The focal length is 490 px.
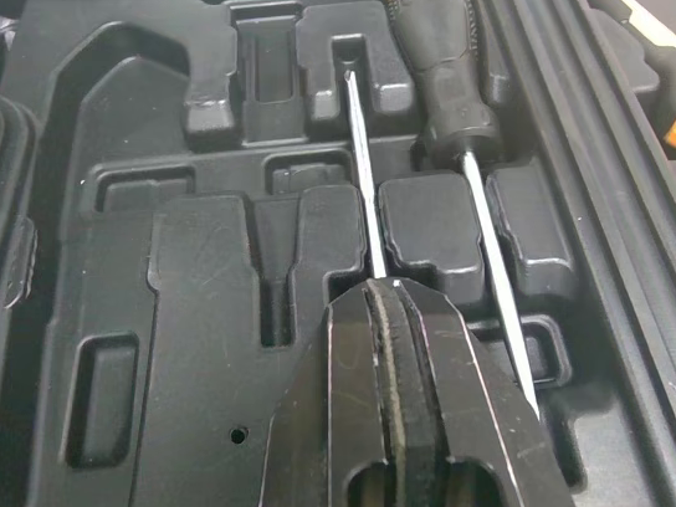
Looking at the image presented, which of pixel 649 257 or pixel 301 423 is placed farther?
pixel 649 257

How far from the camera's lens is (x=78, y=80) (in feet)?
0.503

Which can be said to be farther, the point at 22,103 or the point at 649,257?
the point at 22,103

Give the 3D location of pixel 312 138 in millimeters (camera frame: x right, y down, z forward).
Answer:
(-8, -34, 146)

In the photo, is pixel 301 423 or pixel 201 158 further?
pixel 201 158

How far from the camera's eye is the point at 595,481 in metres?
0.092

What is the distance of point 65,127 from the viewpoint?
0.145 m

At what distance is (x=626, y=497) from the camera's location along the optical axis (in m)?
0.090

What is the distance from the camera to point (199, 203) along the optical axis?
0.126 m

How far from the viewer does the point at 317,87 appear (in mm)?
143

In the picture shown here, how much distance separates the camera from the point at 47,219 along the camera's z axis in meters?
0.129

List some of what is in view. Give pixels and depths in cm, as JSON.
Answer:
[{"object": "screwdriver shaft", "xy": [362, 163], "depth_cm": 13.2}]

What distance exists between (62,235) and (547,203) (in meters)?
0.126

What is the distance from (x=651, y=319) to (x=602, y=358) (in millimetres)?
13

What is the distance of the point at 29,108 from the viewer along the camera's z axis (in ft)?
0.466

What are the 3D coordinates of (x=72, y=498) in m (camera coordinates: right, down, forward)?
(-0.056, 0.051, 0.103)

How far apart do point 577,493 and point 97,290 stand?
0.116 meters
